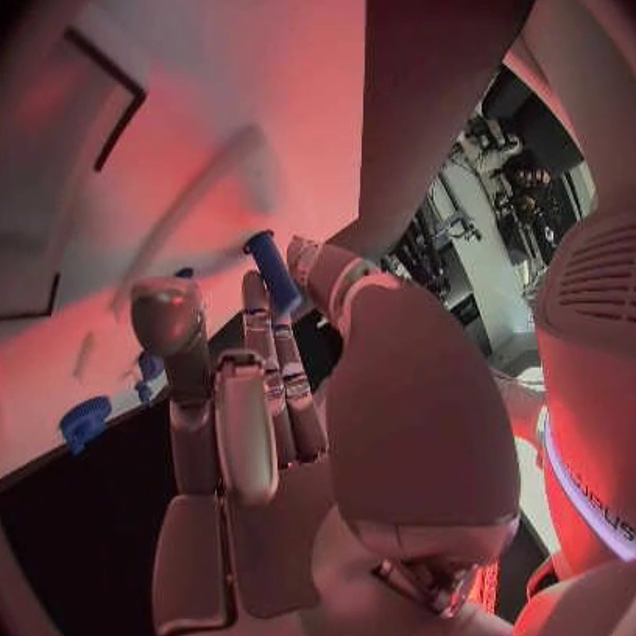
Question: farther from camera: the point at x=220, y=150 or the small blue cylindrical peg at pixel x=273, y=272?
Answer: Between the point at x=220, y=150 and the small blue cylindrical peg at pixel x=273, y=272, the one lying at greater depth is the small blue cylindrical peg at pixel x=273, y=272.

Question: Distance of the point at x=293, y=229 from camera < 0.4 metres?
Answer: yep

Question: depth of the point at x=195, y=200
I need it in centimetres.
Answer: In camera coordinates, the point at x=195, y=200 has a depth of 7.6 centimetres.

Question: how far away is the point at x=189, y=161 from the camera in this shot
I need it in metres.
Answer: The camera sees the point at x=189, y=161 at a depth of 0.061 metres.

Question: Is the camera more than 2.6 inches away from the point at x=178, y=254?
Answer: yep

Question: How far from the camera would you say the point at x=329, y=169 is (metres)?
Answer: The distance from the camera to the point at x=329, y=169 is 0.122 metres.

